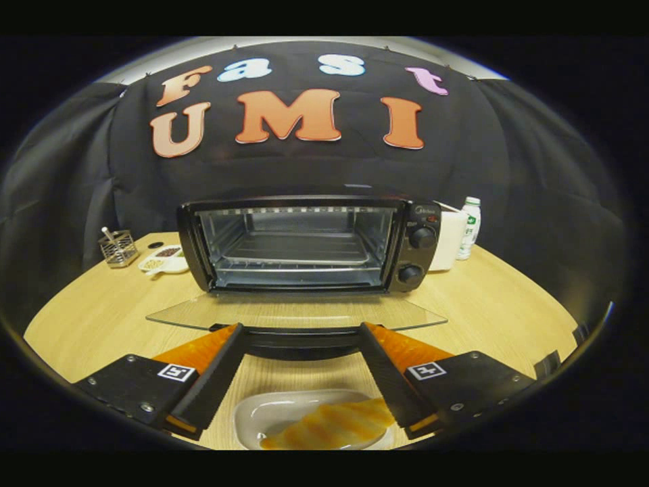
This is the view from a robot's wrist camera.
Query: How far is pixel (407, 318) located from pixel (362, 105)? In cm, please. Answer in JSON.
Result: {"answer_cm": 86}
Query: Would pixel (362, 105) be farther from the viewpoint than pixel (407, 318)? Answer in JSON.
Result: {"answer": true}
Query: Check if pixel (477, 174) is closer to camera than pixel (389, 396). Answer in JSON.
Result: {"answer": false}
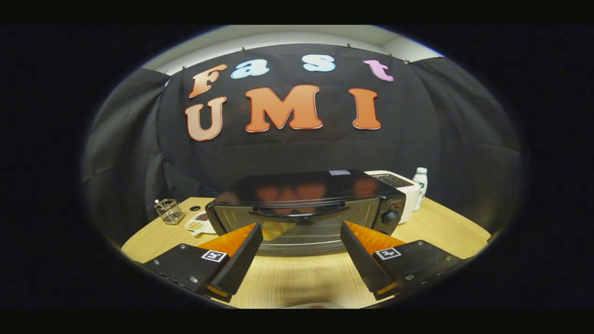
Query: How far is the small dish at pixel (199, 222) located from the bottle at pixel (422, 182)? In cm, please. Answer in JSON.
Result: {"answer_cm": 83}
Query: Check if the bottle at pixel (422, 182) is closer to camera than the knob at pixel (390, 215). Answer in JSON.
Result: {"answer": false}
